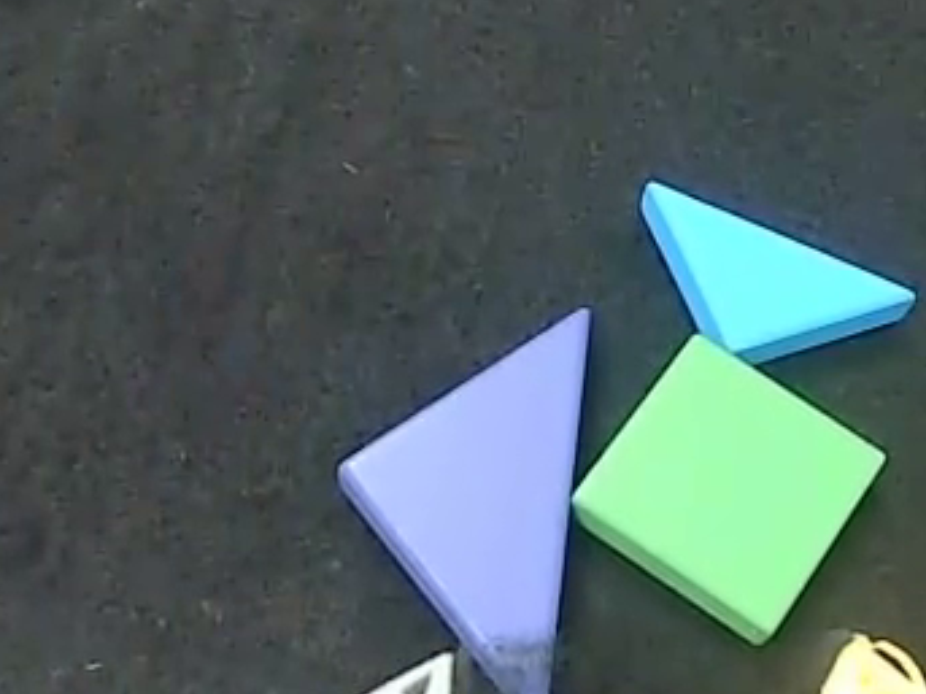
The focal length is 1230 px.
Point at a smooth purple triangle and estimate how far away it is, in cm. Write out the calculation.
Pixel: (476, 498)
Endpoints: (349, 498), (569, 522)
Size in pixels = sqrt((569 - 349)^2 + (522 - 498)^2) = 221 px
Real size: about 3.2 cm
Distance from the camera = focal length * real size / size in pixels = 1230 * 3.2 / 221 = 17.8 cm
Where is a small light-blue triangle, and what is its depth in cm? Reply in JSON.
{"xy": [773, 287], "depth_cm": 19.4}
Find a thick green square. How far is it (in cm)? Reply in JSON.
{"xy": [727, 482], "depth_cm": 18.0}
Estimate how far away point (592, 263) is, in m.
0.204
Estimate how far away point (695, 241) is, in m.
0.196
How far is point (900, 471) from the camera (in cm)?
19.3
